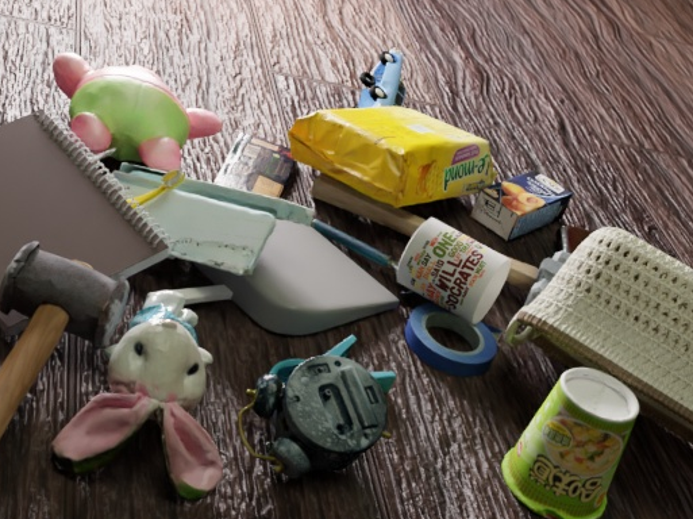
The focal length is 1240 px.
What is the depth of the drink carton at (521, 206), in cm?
149.3
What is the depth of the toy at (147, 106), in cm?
134.2
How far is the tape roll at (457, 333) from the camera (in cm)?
122.2
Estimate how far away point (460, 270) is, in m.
1.216
